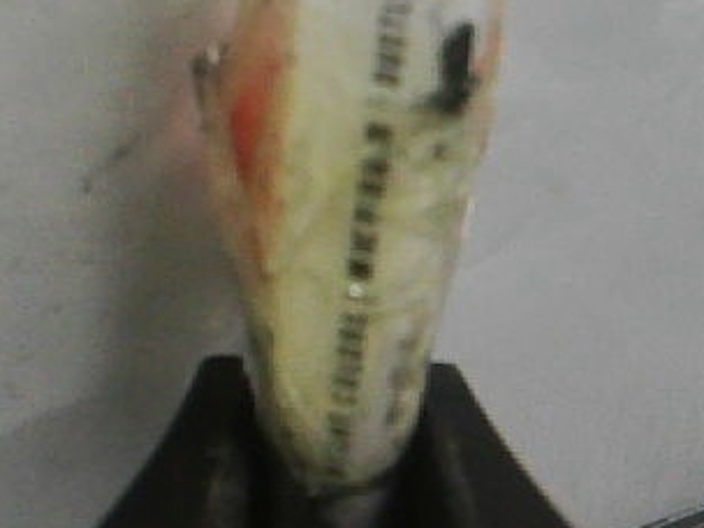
Roughly how far is the spot at pixel (272,133) from the spot at pixel (441,283) in the actual scene? Round it.
2 centimetres
The spot at pixel (406,86) closer than the spot at pixel (610,383)? Write 1 for yes and 0 for no.
1
How far does the camera sit from the spot at pixel (383,290)? Round it.
9 centimetres
What depth does the camera see the spot at pixel (441,283) at? Round it.
10 centimetres
which one closer to camera, the spot at pixel (272,133) or the spot at pixel (580,107)?
the spot at pixel (272,133)
What depth does the camera see the spot at pixel (255,149) at? Round it.
9 centimetres
